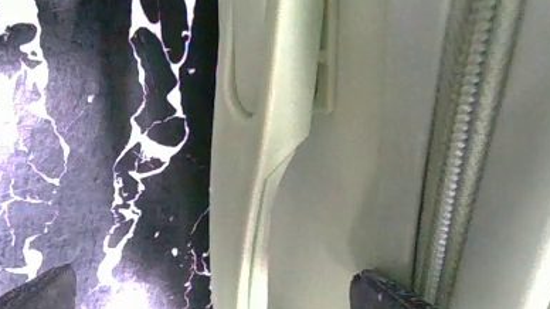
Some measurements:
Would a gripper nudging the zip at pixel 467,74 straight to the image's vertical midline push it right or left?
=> left
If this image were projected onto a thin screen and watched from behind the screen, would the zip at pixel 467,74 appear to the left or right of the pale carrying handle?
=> left
